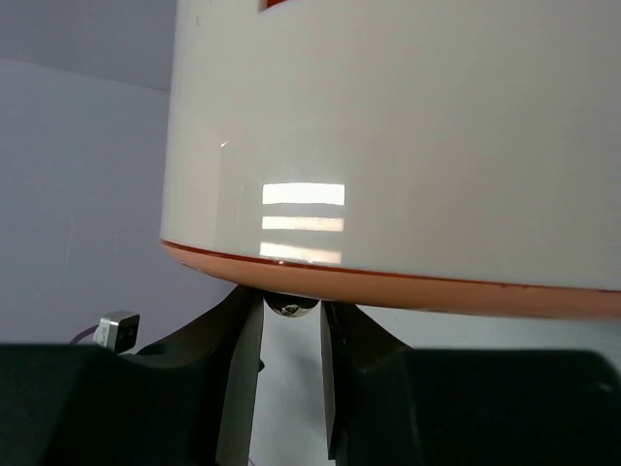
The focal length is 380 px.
How far back from the lens is pixel (515, 100)?
6.4cm
depth from camera for pixel (458, 170)
6.5cm
Under 20cm from the camera, pixel (492, 246)? Reply YES or NO.
YES
Kindly provide the distance between pixel (351, 113) and pixel (60, 309).
80.5cm
nearer the camera? pixel (60, 309) or pixel (351, 113)
pixel (351, 113)
